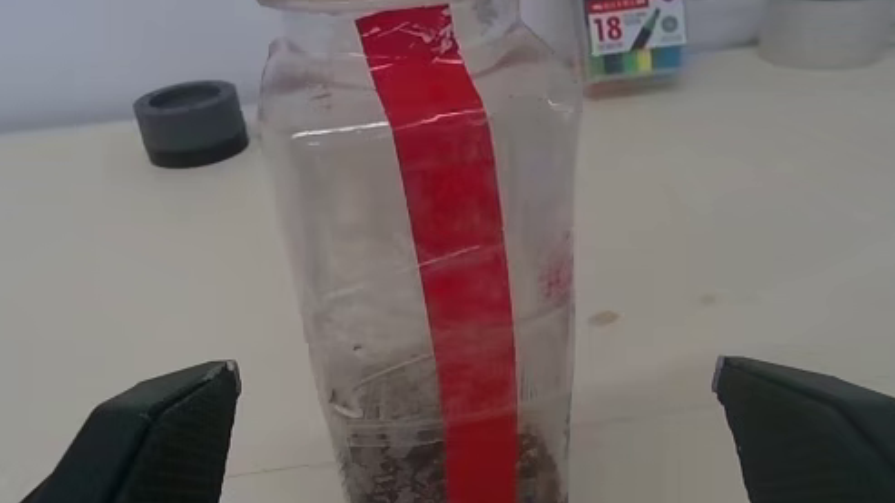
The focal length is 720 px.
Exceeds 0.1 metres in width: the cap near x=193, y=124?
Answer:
No.
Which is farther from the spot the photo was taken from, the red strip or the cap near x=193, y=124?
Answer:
cap
